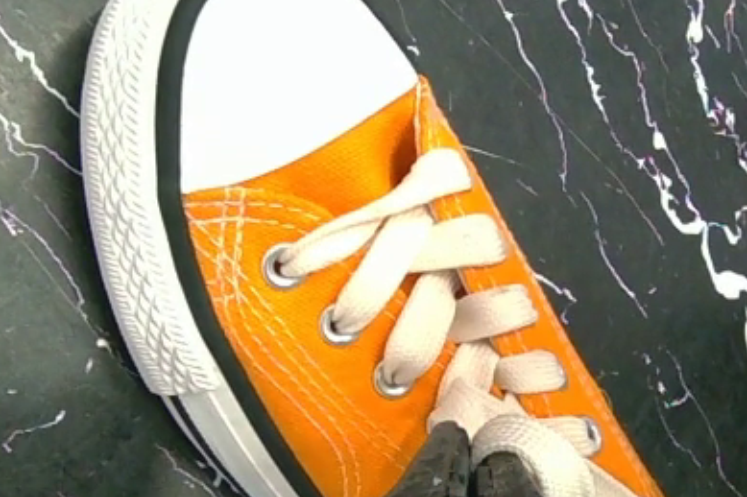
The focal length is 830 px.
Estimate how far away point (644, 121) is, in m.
0.309
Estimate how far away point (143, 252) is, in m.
0.159
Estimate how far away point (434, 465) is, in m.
0.120
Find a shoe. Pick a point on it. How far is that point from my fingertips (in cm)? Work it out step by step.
Where the fingertips would meet: at (469, 437), depth ≈ 14.9 cm
Shoe: at (337, 315), depth ≈ 17.2 cm
Ahead = object depth - fingertip depth = 17.2 - 14.9 = 2.3 cm
Right of the fingertips ≈ -2.8 cm
Down from the fingertips ≈ -2.2 cm
Straight-line distance = √(ahead² + right² + down²) = √(2.3² + (-2.8)² + (-2.2)²) = 4.2 cm
